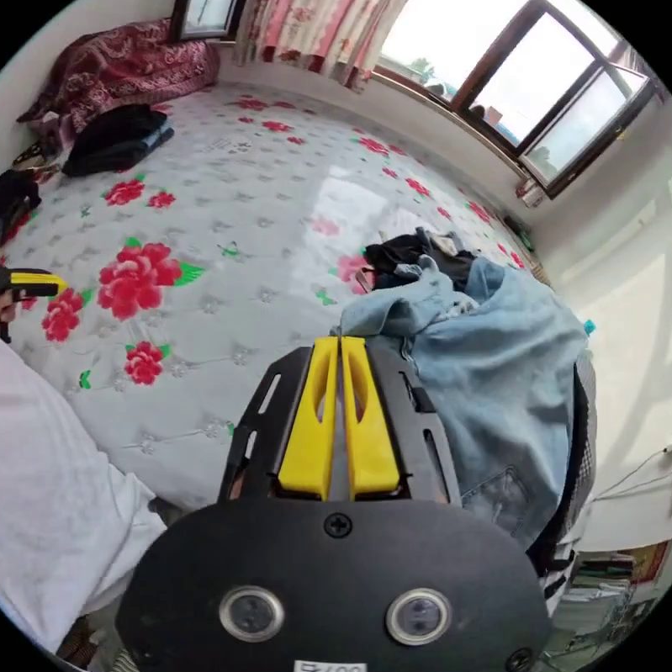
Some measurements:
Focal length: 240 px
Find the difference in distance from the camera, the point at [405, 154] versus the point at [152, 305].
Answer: approximately 38.2 in
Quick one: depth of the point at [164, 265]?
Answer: approximately 19.0 in
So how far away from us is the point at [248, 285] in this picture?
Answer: approximately 21.3 in
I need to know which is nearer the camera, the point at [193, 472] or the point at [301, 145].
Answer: the point at [193, 472]
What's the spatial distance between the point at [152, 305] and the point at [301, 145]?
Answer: approximately 41.1 in
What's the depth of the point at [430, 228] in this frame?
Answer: approximately 39.3 in
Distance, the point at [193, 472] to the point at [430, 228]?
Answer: approximately 48.2 in
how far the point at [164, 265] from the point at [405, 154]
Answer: approximately 69.3 in
